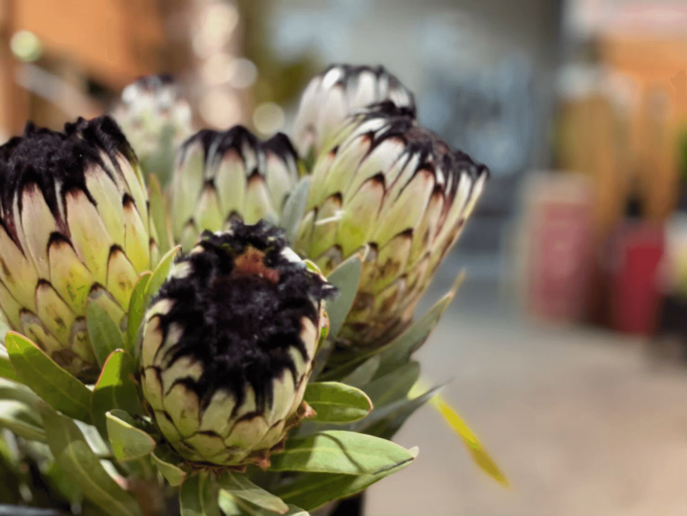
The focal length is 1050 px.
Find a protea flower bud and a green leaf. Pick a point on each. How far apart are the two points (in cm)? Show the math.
Protea flower bud: at (232, 344), depth ≈ 35.4 cm
Green leaf: at (339, 453), depth ≈ 38.9 cm
Offset across the image ≈ 5.6 cm
Depth offset = 38.9 - 35.4 = 3.5 cm
Straight-line distance = √(offset across the image² + depth offset²) = √(5.6² + 3.5²) = 6.6 cm
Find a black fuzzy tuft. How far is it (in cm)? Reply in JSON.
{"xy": [240, 313], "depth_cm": 35.9}
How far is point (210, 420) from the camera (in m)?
0.355
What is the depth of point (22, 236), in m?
0.375
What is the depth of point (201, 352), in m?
0.351
